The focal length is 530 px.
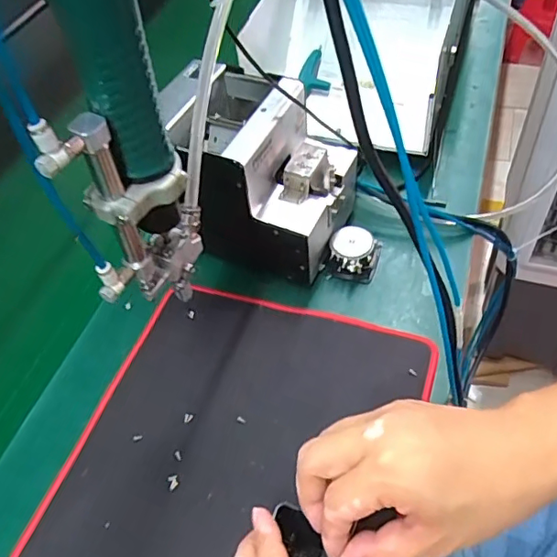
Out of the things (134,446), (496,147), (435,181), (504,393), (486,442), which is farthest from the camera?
(496,147)

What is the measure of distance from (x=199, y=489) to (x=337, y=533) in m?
0.138

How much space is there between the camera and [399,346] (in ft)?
1.543

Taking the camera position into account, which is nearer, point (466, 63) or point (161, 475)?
point (161, 475)

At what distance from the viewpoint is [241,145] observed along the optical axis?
0.483 m

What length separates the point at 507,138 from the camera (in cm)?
167.7

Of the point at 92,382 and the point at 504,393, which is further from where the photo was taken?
the point at 504,393

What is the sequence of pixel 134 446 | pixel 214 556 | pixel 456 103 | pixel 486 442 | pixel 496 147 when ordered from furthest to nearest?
pixel 496 147, pixel 456 103, pixel 134 446, pixel 214 556, pixel 486 442

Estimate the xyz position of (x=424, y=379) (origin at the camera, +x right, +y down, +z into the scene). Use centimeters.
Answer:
(12.4, 8.6, 45.0)

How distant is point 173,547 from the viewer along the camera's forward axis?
0.391 meters

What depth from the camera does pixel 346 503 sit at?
30.4cm

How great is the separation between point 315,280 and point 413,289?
0.094 meters

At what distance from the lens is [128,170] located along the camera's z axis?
0.893 ft

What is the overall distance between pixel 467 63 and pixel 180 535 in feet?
2.201

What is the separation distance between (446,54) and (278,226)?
301 millimetres

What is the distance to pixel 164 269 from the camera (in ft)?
1.133

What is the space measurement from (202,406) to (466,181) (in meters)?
0.376

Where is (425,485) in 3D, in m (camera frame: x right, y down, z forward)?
(0.079, 0.110, 0.284)

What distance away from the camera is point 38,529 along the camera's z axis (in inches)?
16.21

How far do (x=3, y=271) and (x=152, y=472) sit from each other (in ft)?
0.975

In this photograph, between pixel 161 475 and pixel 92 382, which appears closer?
pixel 161 475

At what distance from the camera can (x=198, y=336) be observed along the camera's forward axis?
0.497m

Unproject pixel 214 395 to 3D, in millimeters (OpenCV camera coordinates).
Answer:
(-55, 101, 461)
